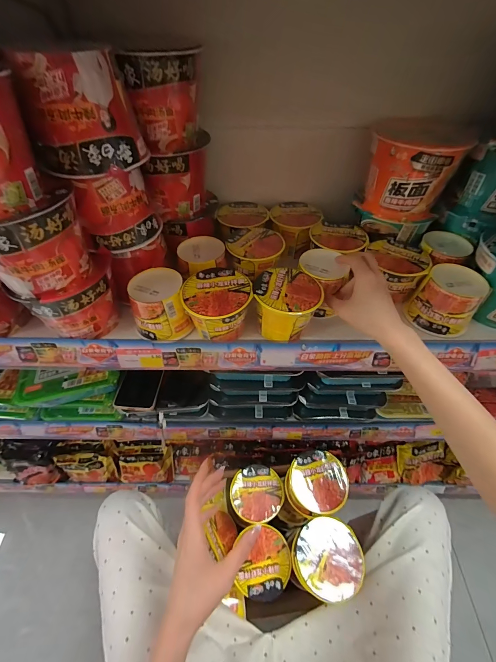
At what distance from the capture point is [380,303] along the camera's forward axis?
1.182ft

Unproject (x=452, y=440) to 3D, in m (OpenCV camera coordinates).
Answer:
(0.216, 0.115, 0.304)

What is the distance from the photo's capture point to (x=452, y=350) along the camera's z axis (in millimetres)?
446

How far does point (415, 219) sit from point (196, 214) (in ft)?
1.21

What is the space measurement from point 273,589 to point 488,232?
2.228ft

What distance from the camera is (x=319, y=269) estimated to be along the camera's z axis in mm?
455

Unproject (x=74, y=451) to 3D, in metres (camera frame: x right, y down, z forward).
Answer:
(-0.531, 0.368, 0.887)

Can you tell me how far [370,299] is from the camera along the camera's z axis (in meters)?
0.37

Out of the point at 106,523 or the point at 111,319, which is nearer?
the point at 111,319

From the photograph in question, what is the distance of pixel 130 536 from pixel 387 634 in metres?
0.42

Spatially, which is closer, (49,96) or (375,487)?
(49,96)

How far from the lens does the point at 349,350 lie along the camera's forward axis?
17.44 inches

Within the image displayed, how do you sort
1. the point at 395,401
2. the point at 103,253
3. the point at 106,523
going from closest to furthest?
the point at 103,253 < the point at 106,523 < the point at 395,401

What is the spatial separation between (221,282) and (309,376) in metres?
0.25

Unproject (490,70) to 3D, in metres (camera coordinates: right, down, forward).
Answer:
(0.519, -0.558, 0.620)

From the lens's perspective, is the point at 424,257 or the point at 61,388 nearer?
the point at 424,257

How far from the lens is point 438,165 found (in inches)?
16.17

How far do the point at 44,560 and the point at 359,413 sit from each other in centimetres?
107.1

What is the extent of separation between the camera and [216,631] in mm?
456

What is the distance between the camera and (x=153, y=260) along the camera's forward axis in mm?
462

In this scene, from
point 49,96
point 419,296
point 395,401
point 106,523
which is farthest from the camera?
point 395,401

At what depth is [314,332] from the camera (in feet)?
1.57

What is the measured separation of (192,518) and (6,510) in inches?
41.36
